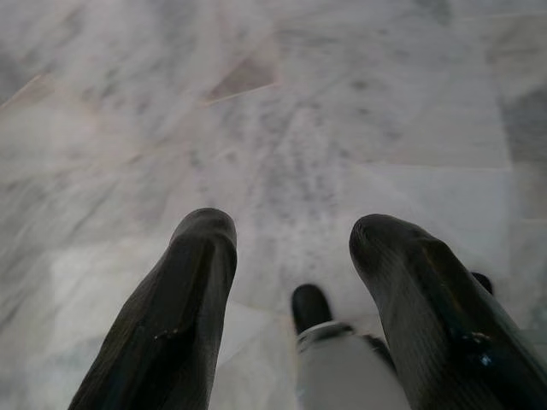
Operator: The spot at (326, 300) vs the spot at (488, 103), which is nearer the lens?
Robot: The spot at (326, 300)
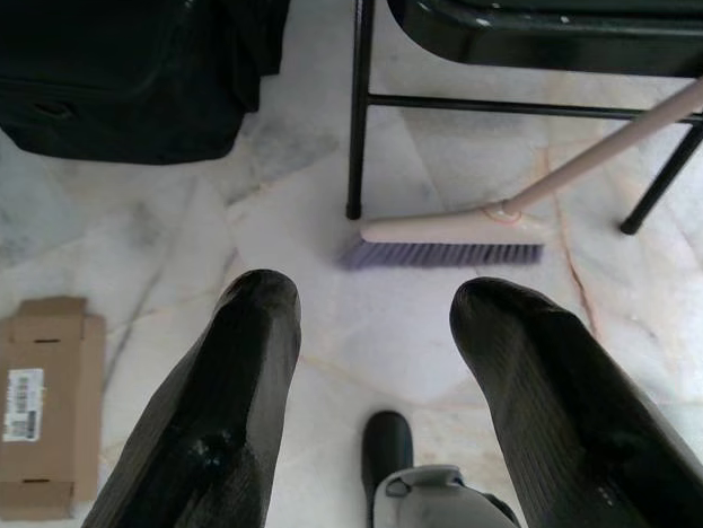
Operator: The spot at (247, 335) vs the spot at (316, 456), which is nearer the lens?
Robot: The spot at (247, 335)
